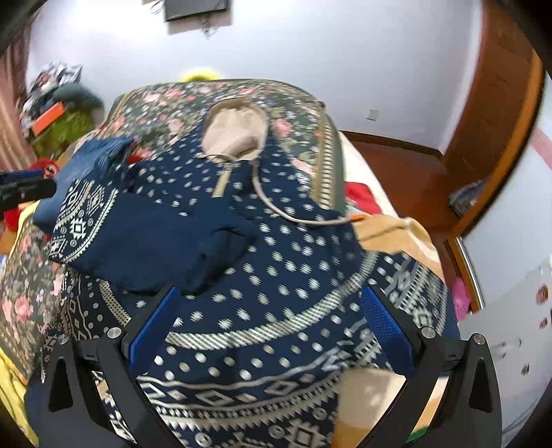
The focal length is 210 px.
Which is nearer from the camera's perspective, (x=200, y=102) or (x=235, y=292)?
(x=235, y=292)

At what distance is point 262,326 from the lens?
192 millimetres

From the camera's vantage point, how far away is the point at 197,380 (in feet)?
0.450

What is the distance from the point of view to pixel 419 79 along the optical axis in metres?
0.985

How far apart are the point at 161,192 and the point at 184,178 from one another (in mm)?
45

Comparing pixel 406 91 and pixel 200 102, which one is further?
pixel 406 91

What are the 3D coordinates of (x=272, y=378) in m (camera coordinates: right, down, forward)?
(0.003, 0.133, 0.154)

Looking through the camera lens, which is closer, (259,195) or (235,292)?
(235,292)

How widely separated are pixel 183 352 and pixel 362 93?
165.1 cm

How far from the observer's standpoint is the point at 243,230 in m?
0.255

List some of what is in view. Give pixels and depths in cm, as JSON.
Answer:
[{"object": "large navy garment", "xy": [276, 261], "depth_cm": 24.8}, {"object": "floral bedspread", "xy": [304, 114], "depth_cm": 50.9}]

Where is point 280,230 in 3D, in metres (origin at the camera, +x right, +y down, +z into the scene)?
(0.014, 0.003, 0.271)

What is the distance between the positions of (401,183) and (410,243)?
3.856 feet

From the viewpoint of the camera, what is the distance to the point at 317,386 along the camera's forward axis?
0.497ft

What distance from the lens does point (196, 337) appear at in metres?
0.173

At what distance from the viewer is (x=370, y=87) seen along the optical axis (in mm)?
1130

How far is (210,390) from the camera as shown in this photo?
5.23 inches

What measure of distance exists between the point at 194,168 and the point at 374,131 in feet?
5.262
